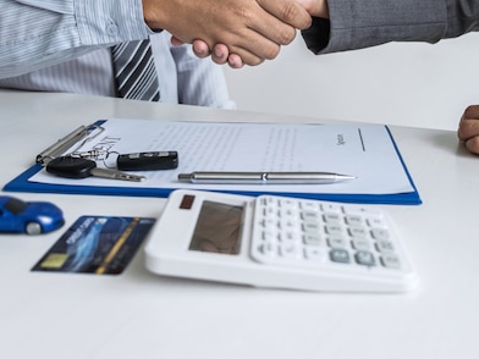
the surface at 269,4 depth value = 98.6 cm
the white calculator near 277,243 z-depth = 58.9 cm
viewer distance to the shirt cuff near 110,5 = 91.2 cm
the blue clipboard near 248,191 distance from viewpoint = 71.8 cm
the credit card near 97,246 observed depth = 62.1 cm
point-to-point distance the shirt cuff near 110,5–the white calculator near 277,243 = 40.3 cm
